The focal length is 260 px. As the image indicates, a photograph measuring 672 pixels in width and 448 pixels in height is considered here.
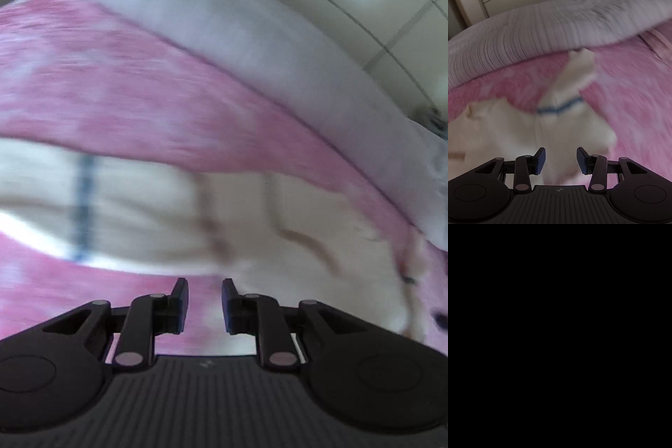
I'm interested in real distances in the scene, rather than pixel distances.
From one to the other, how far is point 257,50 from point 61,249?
47.1 centimetres

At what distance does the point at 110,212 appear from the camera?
0.809 ft

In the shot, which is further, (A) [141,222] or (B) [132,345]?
(A) [141,222]

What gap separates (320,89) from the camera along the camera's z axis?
0.45 m

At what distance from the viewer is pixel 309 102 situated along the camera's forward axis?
467mm

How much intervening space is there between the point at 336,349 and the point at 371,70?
817 mm

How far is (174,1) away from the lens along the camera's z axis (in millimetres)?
384

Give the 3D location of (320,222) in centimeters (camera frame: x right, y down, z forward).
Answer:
(14.2, -0.3, 37.2)

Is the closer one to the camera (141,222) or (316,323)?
(316,323)

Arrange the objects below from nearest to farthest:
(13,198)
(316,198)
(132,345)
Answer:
(132,345)
(13,198)
(316,198)

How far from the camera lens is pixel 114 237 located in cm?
23.8

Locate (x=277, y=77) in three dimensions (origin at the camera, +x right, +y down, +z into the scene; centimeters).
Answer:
(10.9, -28.5, 45.2)

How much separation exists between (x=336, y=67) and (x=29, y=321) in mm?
597

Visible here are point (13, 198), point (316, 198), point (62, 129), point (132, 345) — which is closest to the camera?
point (132, 345)

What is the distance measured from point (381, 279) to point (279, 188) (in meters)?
0.24

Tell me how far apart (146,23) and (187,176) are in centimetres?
37.6

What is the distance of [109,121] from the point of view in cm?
28.7

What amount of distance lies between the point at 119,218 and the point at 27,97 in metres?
0.22

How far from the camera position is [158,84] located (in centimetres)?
34.6

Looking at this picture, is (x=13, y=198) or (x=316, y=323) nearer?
(x=316, y=323)

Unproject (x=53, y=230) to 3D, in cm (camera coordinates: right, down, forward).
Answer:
(-15.9, 0.7, 21.0)

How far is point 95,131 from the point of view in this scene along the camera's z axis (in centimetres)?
27.3

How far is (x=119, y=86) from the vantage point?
31.4 cm
